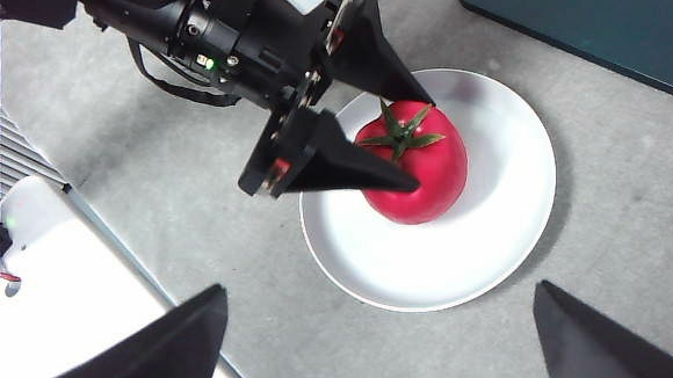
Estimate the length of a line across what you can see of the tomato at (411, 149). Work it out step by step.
True size: about 8.2 cm
Opposite edges: (404, 101), (423, 221)
Size in the image = sqrt((423 - 404)^2 + (221 - 101)^2) = 121 px
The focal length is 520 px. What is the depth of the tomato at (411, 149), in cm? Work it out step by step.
Distance from the camera = focal length * true size / size in the image = 520 * 8.2 / 121 = 35.2 cm
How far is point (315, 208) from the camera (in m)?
0.40
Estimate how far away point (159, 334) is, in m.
0.10
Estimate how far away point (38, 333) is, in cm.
44.9
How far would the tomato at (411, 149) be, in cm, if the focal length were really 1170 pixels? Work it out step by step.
Distance from the camera = focal length * true size / size in the image = 1170 * 8.2 / 121 = 79.3 cm
